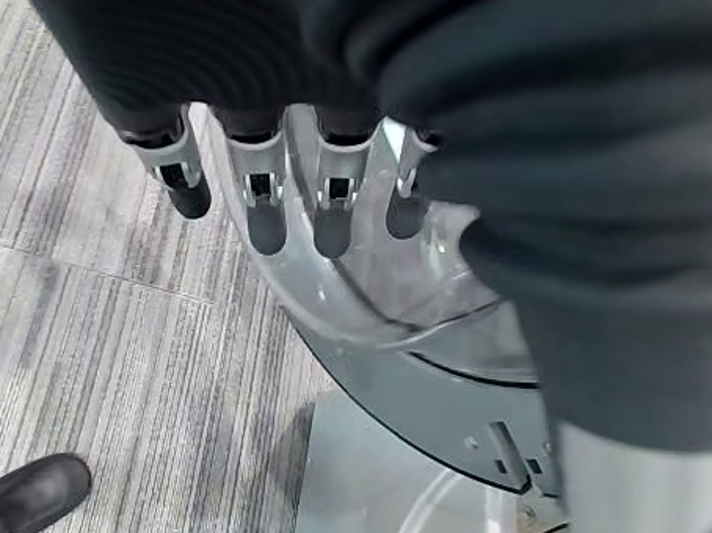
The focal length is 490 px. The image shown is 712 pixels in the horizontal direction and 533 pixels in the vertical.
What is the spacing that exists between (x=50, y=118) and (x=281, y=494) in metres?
0.527

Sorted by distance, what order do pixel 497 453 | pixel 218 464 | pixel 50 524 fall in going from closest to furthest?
pixel 497 453 < pixel 50 524 < pixel 218 464

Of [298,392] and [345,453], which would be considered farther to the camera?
[298,392]

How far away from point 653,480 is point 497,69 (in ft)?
0.176

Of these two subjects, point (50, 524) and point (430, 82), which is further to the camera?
point (50, 524)

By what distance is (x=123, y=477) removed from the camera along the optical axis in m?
0.491

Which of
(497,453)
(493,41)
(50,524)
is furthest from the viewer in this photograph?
(50,524)

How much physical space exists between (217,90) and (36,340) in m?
0.535

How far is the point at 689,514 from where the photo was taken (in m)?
0.066

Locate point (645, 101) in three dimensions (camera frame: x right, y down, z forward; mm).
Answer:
(24, -13, 44)

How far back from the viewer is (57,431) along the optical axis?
0.472 m

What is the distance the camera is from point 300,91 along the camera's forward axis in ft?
0.236

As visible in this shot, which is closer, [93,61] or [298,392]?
[93,61]

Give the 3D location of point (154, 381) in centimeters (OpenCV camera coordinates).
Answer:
(-23.1, 13.2, 53.6)

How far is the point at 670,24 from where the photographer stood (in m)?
0.042

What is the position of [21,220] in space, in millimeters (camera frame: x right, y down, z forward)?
(-369, -51, 517)

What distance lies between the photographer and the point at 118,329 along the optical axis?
1.747 feet

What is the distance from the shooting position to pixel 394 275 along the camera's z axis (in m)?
0.260

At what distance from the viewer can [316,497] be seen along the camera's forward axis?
530 millimetres

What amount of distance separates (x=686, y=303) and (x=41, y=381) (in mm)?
572

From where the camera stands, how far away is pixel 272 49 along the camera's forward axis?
6.3 cm

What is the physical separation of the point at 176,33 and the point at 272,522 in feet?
1.977
